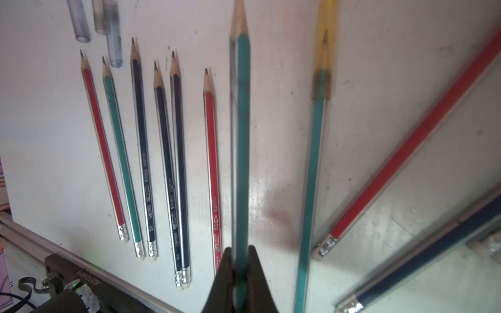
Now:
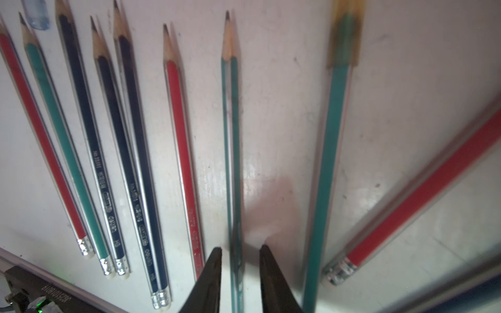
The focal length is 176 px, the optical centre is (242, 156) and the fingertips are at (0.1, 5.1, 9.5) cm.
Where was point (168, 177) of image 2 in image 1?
[198, 173]
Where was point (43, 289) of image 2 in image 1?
[77, 273]
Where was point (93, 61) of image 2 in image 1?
[153, 90]
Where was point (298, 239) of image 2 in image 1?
[295, 222]
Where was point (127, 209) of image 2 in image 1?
[162, 199]
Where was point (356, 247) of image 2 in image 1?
[336, 226]
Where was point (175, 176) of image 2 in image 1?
[203, 172]
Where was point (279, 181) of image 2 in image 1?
[280, 177]
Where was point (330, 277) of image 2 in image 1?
[318, 250]
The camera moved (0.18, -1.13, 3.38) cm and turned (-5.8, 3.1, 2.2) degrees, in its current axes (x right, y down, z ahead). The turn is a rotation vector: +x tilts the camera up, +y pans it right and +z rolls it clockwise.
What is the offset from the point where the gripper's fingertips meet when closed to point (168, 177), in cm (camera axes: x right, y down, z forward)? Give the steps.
In image 1: (198, 173)
Lens distortion: small
Without the rotation = (198, 173) rotated by (5.8, -3.1, -2.2) degrees = (188, 157)
Shift in x = 188 - 168 = 20 px
Pixels from centre = 188 - 242 = -54 px
Depth = (focal length * move right - pixels from centre * move ahead) / shift = (176 * 0.18 - (-54) * 3.38) / 20 = (31.68 - (-182.52)) / 20 = 214.2 / 20 = 10.7 cm
Right of the camera = (x - centre x) * depth / focal length = (168 - 242) * 10.7 / 176 = -4.5 cm
Down from the camera = (y - centre y) * depth / focal length = (177 - 156) * 10.7 / 176 = 1.3 cm
From the fingertips = (right, down, depth) - fingertips = (-4.5, 1.3, 10.7) - (0.1, 5.1, 9.5) = (-4.6, -3.8, 1.2) cm
Is that point where the fingertips would close? no
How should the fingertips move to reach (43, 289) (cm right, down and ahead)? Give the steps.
In image 1: (77, 273)
Lens distortion: small
Without the rotation = (77, 273) rotated by (5.8, -3.1, -2.2) degrees = (74, 260)
Shift in x = 74 - 43 = 31 px
Pixels from centre = 74 - 242 = -168 px
Depth = (focal length * move right - pixels from centre * move ahead) / shift = (176 * 0.18 - (-168) * 3.38) / 31 = (31.68 - (-567.84)) / 31 = 599.52 / 31 = 19.3 cm
Right of the camera ≈ -22.0 cm
Down from the camera ≈ 13.7 cm
From the fingertips = (right, down, depth) - fingertips = (-22.0, 13.7, 19.3) - (0.1, 5.1, 9.5) = (-22.1, 8.6, 9.8) cm
Is that point where the fingertips would close? no
